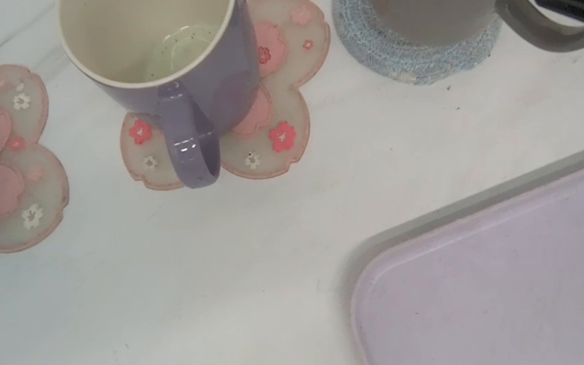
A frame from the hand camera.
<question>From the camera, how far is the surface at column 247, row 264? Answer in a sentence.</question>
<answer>Seen from the camera, the surface at column 247, row 264 lies at a depth of 27.0 cm.</answer>
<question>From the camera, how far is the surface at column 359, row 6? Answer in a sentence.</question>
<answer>Seen from the camera, the surface at column 359, row 6 lies at a depth of 29.7 cm.</answer>
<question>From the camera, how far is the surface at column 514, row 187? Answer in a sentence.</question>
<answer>Seen from the camera, the surface at column 514, row 187 lies at a depth of 26.2 cm.</answer>
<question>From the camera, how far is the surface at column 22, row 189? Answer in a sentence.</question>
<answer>Seen from the camera, the surface at column 22, row 189 lies at a depth of 29.8 cm.</answer>
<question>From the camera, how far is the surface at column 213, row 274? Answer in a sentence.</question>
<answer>Seen from the camera, the surface at column 213, row 274 lies at a depth of 27.1 cm.</answer>
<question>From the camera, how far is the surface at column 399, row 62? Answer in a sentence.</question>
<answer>Seen from the camera, the surface at column 399, row 62 lies at a depth of 28.5 cm.</answer>
